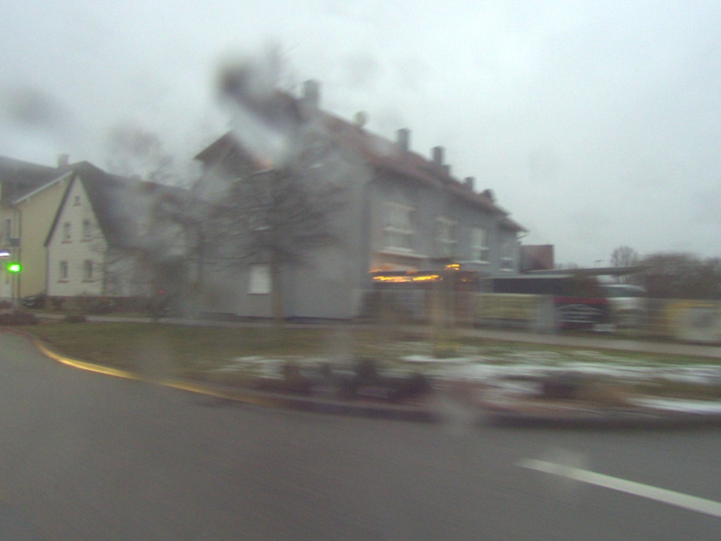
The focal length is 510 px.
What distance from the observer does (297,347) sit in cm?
1203

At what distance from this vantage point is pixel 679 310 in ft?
44.1

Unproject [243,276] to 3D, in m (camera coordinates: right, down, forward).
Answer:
(-5.71, 0.30, 25.21)

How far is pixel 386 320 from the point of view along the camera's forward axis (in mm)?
19515

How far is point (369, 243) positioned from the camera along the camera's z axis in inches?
843

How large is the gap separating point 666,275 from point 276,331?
36.4 feet

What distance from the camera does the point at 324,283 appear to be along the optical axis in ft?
74.9

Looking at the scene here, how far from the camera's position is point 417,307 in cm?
1873

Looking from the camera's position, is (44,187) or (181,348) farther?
(44,187)

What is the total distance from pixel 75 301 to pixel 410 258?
86.5 feet

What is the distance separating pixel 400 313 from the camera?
19407 millimetres

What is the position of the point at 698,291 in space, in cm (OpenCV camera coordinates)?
(922, 54, 1362)

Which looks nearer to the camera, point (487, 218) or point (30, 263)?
point (487, 218)

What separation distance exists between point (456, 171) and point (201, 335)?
9926 mm

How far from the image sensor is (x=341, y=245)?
73.7ft

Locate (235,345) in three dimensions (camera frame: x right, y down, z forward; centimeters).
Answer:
(-308, 181, 1265)

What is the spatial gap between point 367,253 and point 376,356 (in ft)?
37.0

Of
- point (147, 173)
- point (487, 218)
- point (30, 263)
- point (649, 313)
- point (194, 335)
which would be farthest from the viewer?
point (30, 263)

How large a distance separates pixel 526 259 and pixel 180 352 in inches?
1901

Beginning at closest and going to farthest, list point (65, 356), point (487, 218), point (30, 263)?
point (65, 356) → point (487, 218) → point (30, 263)

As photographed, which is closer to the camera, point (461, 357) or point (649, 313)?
point (461, 357)

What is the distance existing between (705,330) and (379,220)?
503 inches

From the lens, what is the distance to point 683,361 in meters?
8.86
